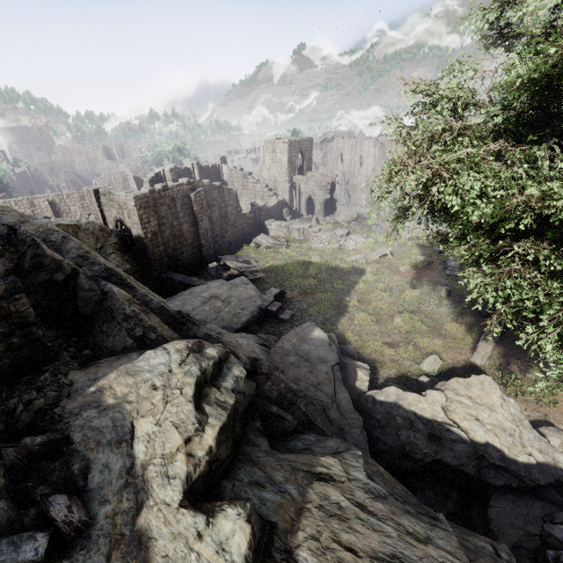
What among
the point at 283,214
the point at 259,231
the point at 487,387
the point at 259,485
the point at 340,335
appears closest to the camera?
the point at 259,485

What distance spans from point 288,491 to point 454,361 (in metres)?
11.5

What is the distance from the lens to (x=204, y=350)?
6.19m

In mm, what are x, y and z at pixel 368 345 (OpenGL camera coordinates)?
(4348, -3200, -14125)

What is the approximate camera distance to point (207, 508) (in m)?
3.43

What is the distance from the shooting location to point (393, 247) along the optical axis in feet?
84.1

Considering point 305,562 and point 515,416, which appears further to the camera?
point 515,416

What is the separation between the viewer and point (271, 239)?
29.3 meters

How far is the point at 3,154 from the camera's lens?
73375mm

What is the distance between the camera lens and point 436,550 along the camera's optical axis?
3.49 meters

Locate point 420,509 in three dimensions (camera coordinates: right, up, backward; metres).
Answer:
(2.18, -3.59, -4.42)

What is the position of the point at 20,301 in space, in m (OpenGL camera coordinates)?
(-4.54, -0.34, -4.89)

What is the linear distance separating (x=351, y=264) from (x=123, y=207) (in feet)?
57.9

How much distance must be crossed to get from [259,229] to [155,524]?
101ft

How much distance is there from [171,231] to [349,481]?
21444mm

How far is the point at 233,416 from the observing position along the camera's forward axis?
16.2ft

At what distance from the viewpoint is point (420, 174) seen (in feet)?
21.0

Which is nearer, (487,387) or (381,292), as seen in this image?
(487,387)

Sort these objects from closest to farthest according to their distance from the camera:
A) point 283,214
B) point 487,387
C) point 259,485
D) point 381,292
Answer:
point 259,485, point 487,387, point 381,292, point 283,214

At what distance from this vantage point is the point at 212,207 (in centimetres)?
2544

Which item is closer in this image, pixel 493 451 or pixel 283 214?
pixel 493 451

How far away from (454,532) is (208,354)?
4.97 metres

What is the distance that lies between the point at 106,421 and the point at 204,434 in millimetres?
1577
